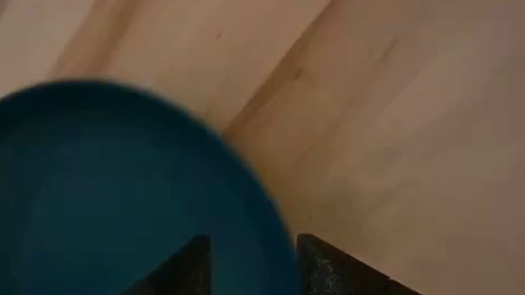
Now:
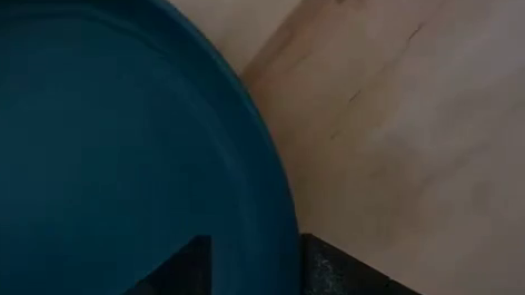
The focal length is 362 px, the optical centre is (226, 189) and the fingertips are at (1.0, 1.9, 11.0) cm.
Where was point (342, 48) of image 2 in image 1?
[298, 113]
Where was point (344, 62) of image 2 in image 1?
[300, 123]
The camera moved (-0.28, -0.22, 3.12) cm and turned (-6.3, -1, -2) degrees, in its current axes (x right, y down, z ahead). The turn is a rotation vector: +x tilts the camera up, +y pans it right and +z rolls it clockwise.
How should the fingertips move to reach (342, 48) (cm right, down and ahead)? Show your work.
Match in image 1: (298, 113)
Lens distortion: small
Without the rotation = (298, 113) rotated by (6.3, 1, 2) degrees = (310, 73)
Shift in x = 310 - 342 = -32 px
Pixels from centre = 310 - 226 = 84 px
Depth = (focal length · move right - pixels from centre · move ahead) / shift = (362 · (-0.28) - 84 · 3.12) / (-32) = (-101.36 - 262.08) / (-32) = -363.44 / (-32) = 11.4 cm
Right of the camera = (x - centre x) · depth / focal length = (342 - 226) · 11.4 / 362 = 3.7 cm
Down from the camera = (y - centre y) · depth / focal length = (48 - 189) · 11.4 / 362 = -4.4 cm
Offset = (right, down, depth) - fingertips = (3.7, -4.4, 11.4) - (1.0, 1.9, 11.0) = (2.7, -6.3, 0.4) cm
Between the fingers? no
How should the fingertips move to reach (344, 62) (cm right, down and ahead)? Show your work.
Match in image 1: (300, 123)
Lens distortion: small
Without the rotation = (300, 123) rotated by (6.3, 1, 2) degrees = (312, 83)
Shift in x = 312 - 344 = -32 px
Pixels from centre = 312 - 226 = 86 px
Depth = (focal length · move right - pixels from centre · move ahead) / shift = (362 · (-0.28) - 86 · 3.12) / (-32) = (-101.36 - 268.32) / (-32) = -369.68 / (-32) = 11.6 cm
Right of the camera = (x - centre x) · depth / focal length = (344 - 226) · 11.6 / 362 = 3.8 cm
Down from the camera = (y - centre y) · depth / focal length = (62 - 189) · 11.6 / 362 = -4.1 cm
Offset = (right, down, depth) - fingertips = (3.8, -4.1, 11.6) - (1.0, 1.9, 11.0) = (2.8, -6.0, 0.6) cm
Between the fingers? no
